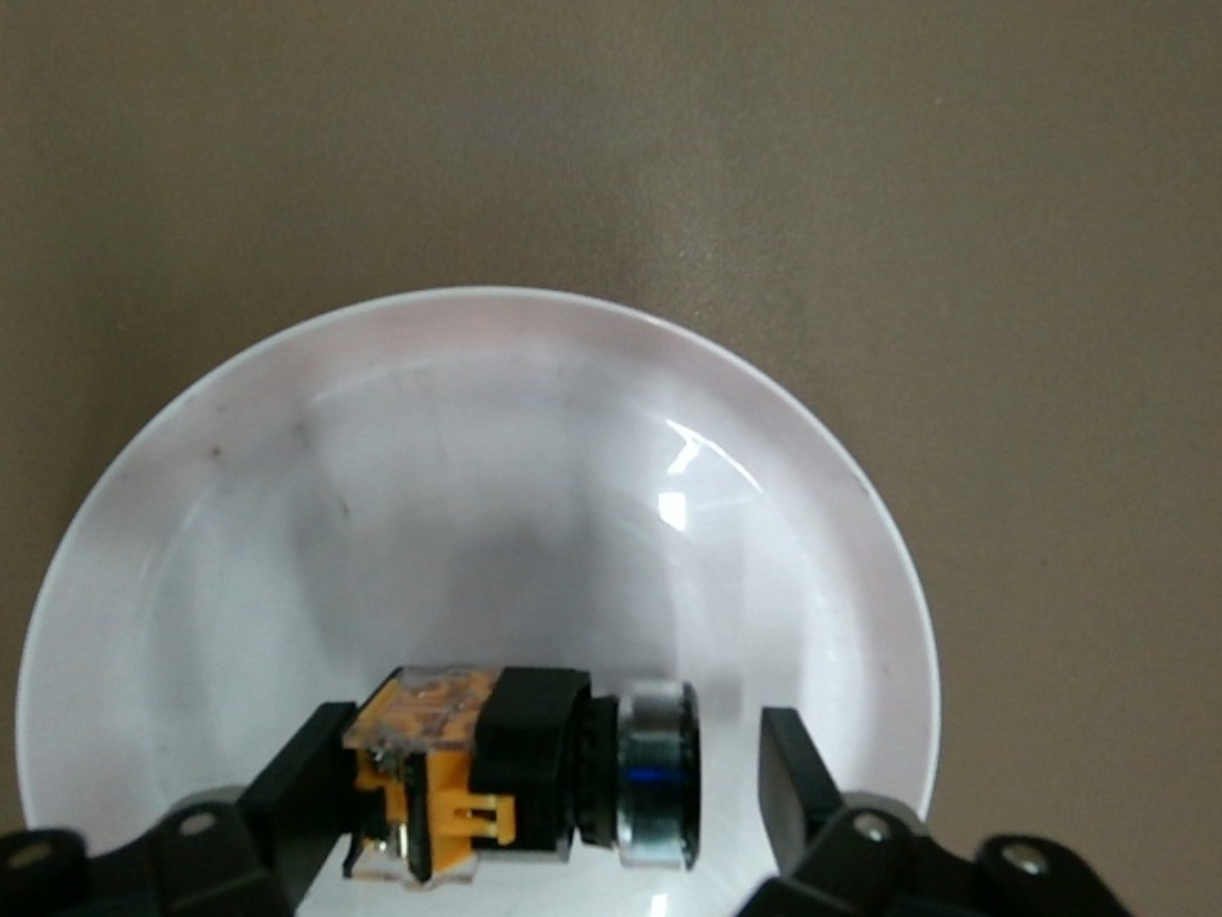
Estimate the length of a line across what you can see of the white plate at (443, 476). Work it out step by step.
Real size ≈ 17.5 cm
Edge pixels: (39, 602), (923, 602)
Size in pixels = 923 − 39 = 884 px
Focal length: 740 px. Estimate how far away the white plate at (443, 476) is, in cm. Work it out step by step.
Distance = focal length × real size ÷ size in pixels = 740 × 17.5 ÷ 884 = 14.6 cm
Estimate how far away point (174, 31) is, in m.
0.148
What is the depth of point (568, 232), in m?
0.159
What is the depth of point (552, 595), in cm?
16.5
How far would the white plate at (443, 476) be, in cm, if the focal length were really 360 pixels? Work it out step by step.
Distance = focal length × real size ÷ size in pixels = 360 × 17.5 ÷ 884 = 7.1 cm
